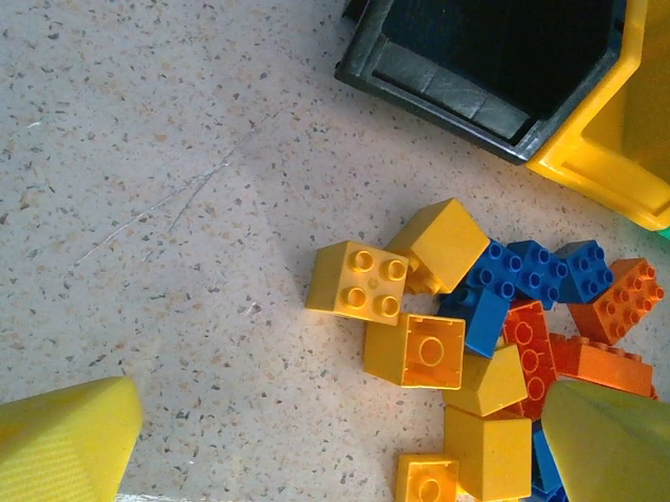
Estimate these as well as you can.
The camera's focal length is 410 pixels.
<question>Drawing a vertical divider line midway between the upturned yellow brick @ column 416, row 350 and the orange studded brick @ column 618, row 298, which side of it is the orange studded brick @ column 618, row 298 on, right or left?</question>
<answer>Right.</answer>
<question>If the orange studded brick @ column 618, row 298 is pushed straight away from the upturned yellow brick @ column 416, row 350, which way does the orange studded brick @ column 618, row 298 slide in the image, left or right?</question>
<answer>Right.</answer>
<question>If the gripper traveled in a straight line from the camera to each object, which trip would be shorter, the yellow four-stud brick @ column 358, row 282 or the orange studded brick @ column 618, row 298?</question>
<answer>The yellow four-stud brick.</answer>
